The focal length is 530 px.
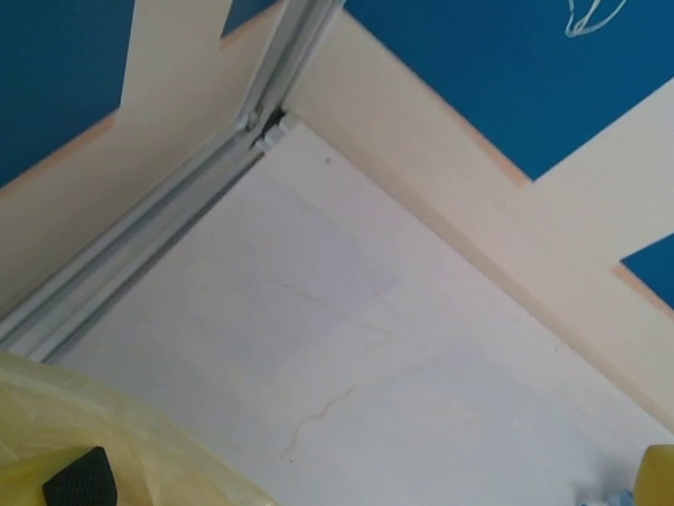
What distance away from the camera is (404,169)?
0.589 meters

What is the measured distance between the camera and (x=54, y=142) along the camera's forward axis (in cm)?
30.9

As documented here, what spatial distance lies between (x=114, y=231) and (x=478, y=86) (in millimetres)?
350

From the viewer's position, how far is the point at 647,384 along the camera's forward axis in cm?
61.9

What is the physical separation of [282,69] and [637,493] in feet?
1.741

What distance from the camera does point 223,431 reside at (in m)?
0.411

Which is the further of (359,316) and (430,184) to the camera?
(430,184)

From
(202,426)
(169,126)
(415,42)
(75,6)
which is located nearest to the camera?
(75,6)

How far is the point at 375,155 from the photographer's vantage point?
1.957 feet

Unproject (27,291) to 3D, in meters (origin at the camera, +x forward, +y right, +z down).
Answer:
(0.418, -0.240, 0.030)

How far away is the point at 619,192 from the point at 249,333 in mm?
363

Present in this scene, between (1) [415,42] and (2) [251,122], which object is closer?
(1) [415,42]

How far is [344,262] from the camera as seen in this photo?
53.4cm

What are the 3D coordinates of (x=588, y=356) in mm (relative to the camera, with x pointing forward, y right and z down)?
(629, 311, 127)

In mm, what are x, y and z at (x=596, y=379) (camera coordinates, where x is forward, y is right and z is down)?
(622, 318, 154)

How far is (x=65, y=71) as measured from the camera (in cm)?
27.1

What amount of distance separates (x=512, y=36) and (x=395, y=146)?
0.171 m

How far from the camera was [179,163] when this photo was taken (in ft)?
1.742

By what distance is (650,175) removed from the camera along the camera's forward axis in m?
0.456

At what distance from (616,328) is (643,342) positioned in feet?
0.112

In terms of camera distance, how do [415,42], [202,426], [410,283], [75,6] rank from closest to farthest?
1. [75,6]
2. [202,426]
3. [415,42]
4. [410,283]

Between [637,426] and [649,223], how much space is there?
0.929ft

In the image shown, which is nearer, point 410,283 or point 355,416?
point 355,416
